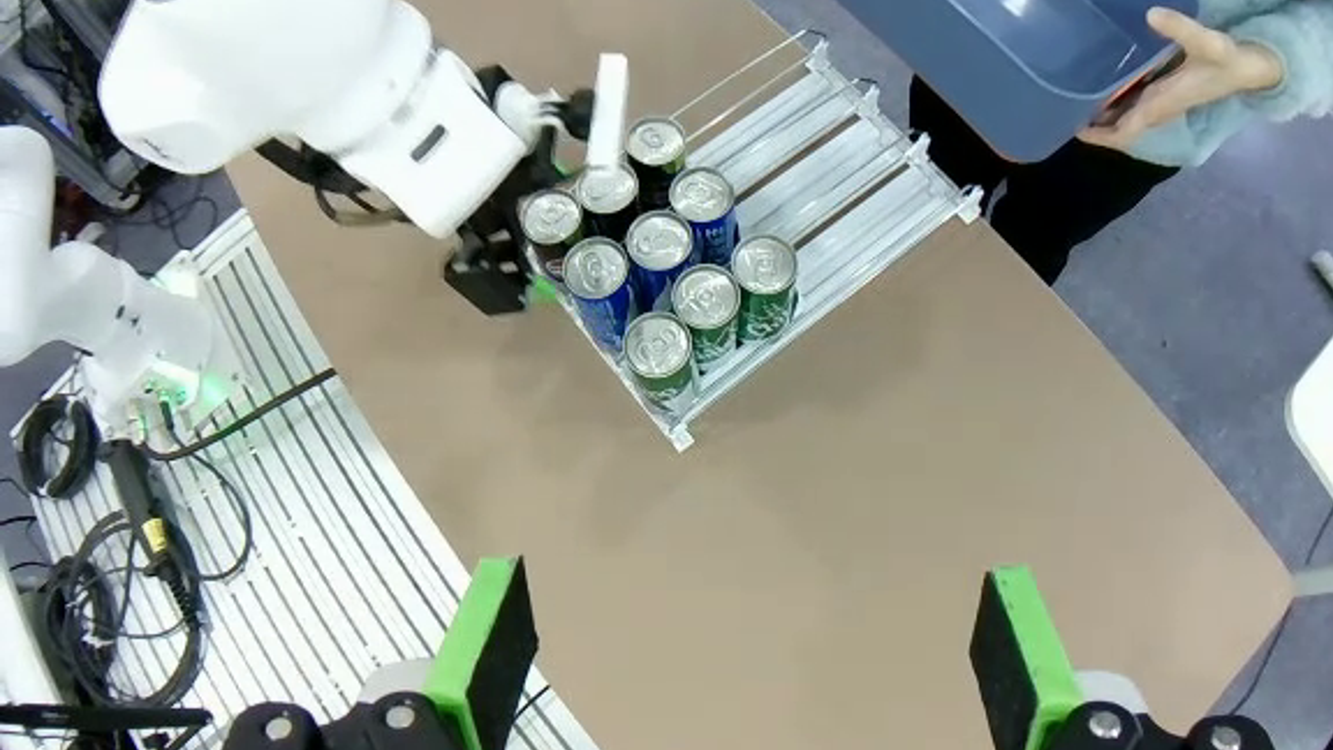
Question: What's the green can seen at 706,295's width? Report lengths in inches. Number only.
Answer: 1.7

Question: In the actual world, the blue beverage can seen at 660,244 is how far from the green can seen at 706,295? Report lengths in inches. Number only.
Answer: 2.2

